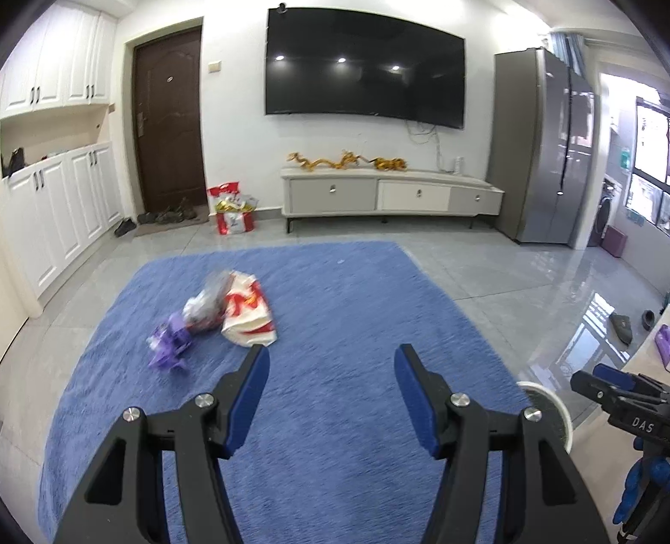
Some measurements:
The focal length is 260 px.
Prompt: 4 metres — is pixel [305, 111] closer than that to the camera?
Response: Yes.

Prompt: Tell me whether the purple wrapper at [169, 340] is closer to the camera than the fridge at [536, 154].
Response: Yes.

Prompt: How much more remote from the camera is the red bag at [230, 212] than pixel [503, 378] (m)?
Response: Roughly 1.42 metres.

Prompt: The white-and-red wrapper at [249, 313] or the TV cabinet at [392, 196]: which one is nearer the camera?
Response: The white-and-red wrapper.

Prompt: need distance the fridge at [536, 154] to the white-and-red wrapper at [249, 313]
(in m)
Response: Roughly 2.19 metres.

Prompt: Is pixel [422, 483] nearer to the camera than the blue-clothed table at [357, 300], or the other way round?
Response: Pixel [422, 483].

Prompt: Measured from the camera, is pixel [535, 321] farther than pixel [177, 254]?
Response: No.

